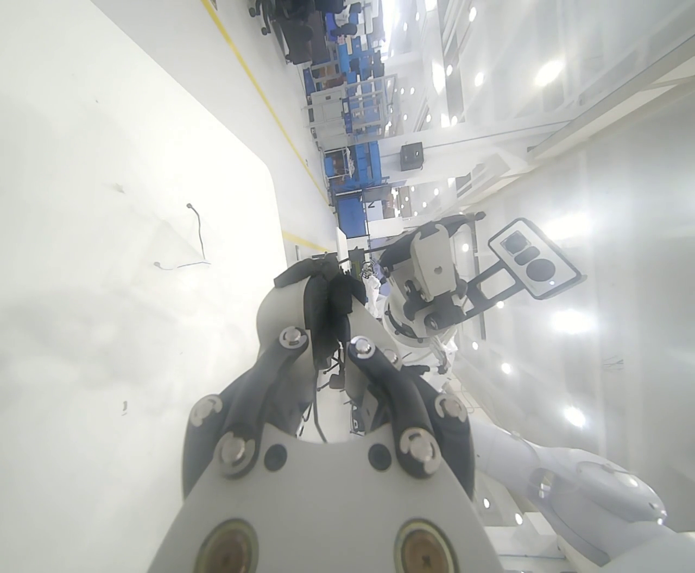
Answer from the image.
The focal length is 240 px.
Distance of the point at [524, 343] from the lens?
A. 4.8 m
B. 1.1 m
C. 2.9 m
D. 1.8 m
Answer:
A.
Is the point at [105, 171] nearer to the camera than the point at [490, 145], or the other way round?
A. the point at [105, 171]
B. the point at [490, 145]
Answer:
A.
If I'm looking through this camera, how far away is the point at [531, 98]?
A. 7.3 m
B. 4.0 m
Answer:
B.
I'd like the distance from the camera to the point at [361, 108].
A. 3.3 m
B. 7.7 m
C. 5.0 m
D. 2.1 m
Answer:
C.
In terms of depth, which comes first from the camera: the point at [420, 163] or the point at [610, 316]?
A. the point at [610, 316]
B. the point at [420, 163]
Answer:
A.
